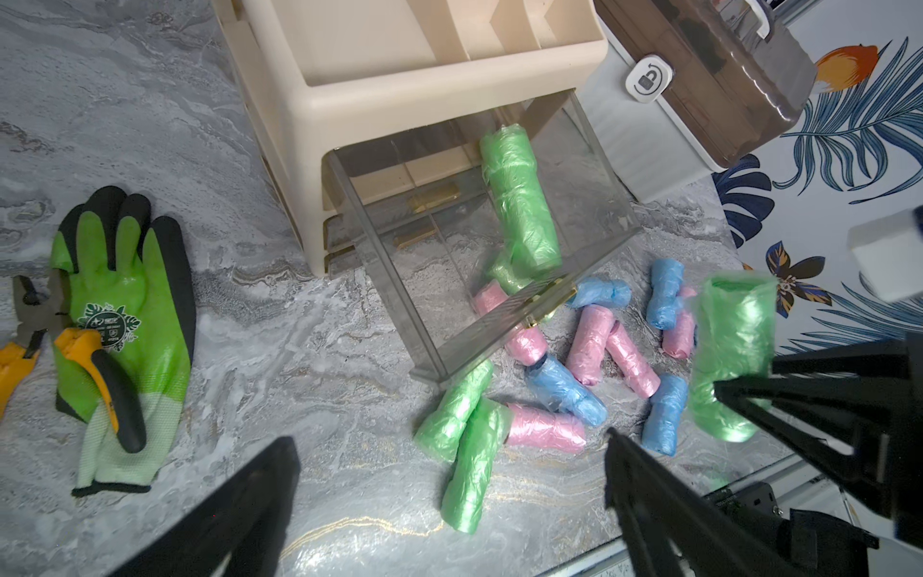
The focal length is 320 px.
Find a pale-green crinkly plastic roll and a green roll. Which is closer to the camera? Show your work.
Pale-green crinkly plastic roll: at (735, 305), depth ≈ 20.7 cm
Green roll: at (485, 435), depth ≈ 33.9 cm
Comparison: 20.7 < 33.9
Closer: pale-green crinkly plastic roll
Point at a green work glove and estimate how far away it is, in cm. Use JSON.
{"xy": [123, 261], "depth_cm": 28.3}
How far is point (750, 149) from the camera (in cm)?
42.4
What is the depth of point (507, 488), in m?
0.37
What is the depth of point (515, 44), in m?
0.20
